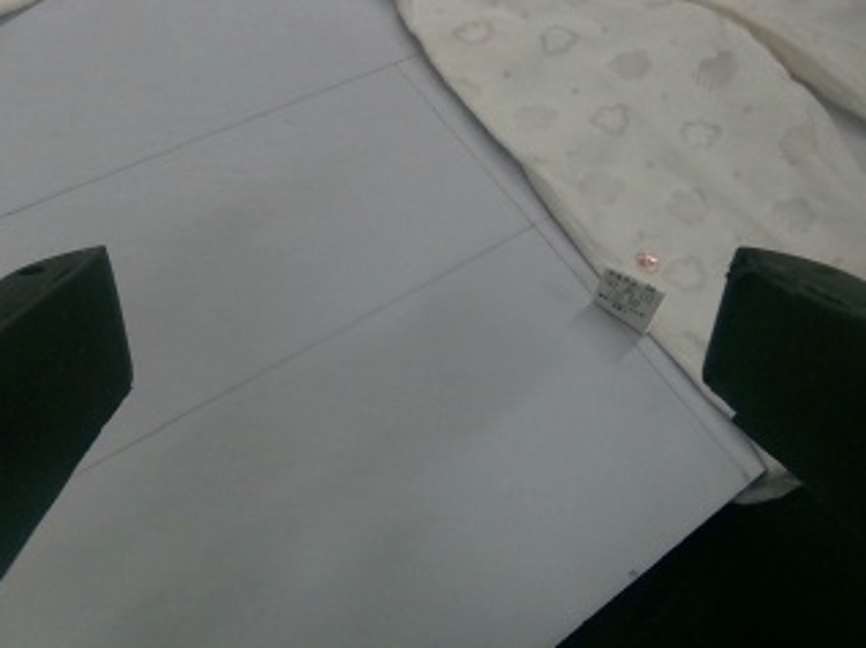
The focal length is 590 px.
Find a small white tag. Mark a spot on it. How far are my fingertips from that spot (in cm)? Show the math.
Where the fingertips would meet: at (401, 295), depth ≈ 10.8 cm
Small white tag: at (630, 298), depth ≈ 18.7 cm
Ahead = object depth - fingertip depth = 18.7 - 10.8 = 7.9 cm
Right of the fingertips ≈ 7.6 cm
Down from the fingertips ≈ -0.3 cm
Total distance = sqrt(ahead^2 + right^2 + down^2) = sqrt(7.9^2 + 7.6^2 + (-0.3)^2) = 11.0 cm
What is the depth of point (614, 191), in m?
0.220
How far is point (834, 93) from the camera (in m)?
0.246
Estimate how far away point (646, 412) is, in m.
0.185
